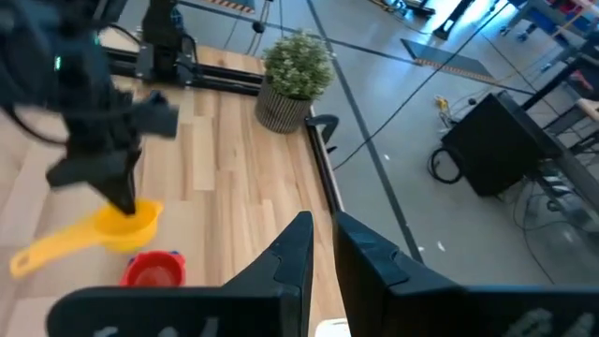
I need the approach-axis distance from the fingertips to the red cup. (Unit: cm)

~28.2 centimetres

What two moves in the plane at right angles to the fingers would put the TCP in line with the red cup? (Unit: cm)

left 22.4 centimetres, then down 24.4 centimetres

